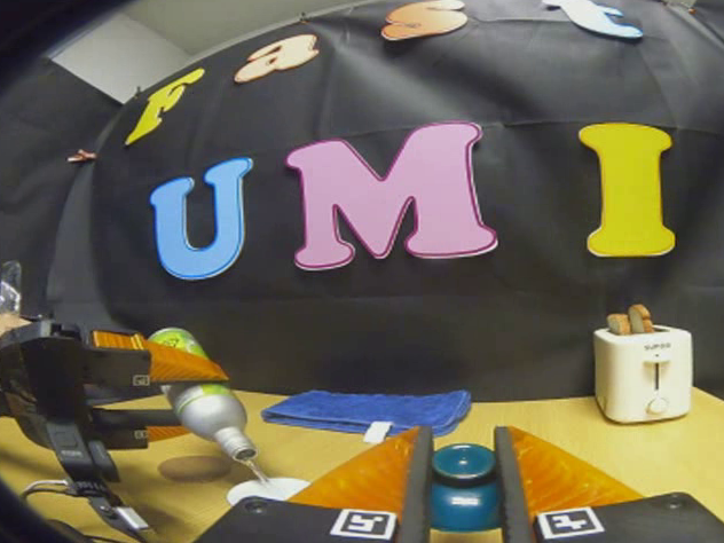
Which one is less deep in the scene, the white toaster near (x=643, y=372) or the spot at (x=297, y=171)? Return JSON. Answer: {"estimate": "white toaster near (x=643, y=372)"}
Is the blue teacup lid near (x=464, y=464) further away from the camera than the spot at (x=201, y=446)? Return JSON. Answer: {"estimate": false}
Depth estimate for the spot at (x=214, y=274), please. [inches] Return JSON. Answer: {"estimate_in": 29.4}
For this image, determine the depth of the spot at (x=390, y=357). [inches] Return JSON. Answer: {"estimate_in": 24.2}
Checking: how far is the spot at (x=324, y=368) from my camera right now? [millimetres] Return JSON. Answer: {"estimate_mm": 670}
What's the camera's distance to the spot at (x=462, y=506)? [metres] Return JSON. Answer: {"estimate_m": 0.089}
